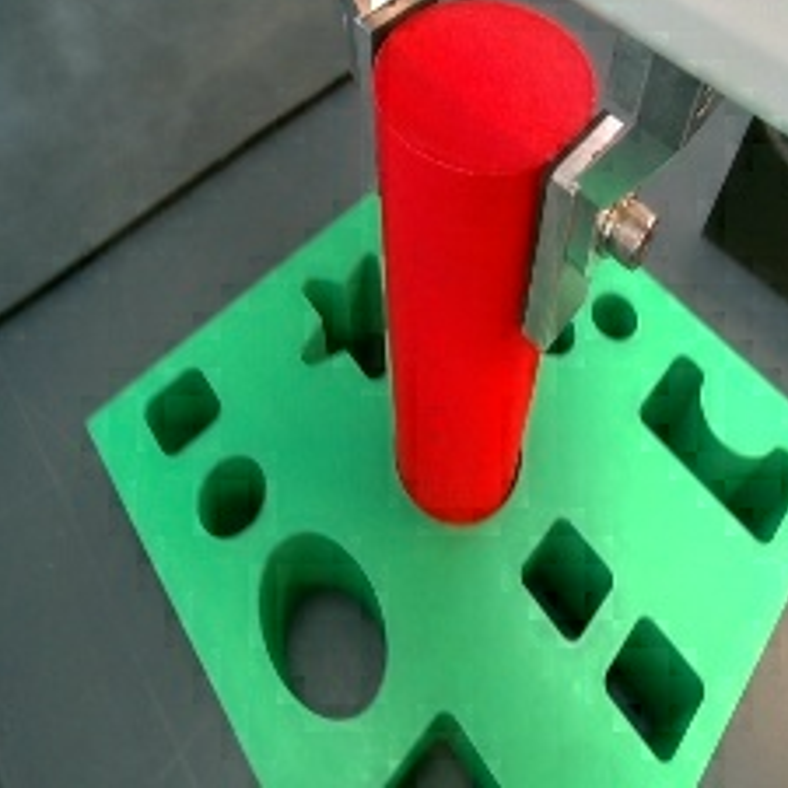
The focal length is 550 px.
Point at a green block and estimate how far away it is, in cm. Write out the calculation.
Pixel: (667, 506)
Endpoints: (237, 724), (718, 339)
Size in the image = sqrt((718 - 237)^2 + (724 - 339)^2) = 616 px
Actual size ≈ 23.5 cm
Depth = focal length * actual size / size in the image = 550 * 23.5 / 616 = 21.0 cm
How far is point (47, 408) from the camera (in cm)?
29.3
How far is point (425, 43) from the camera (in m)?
0.130
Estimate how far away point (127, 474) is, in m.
0.222
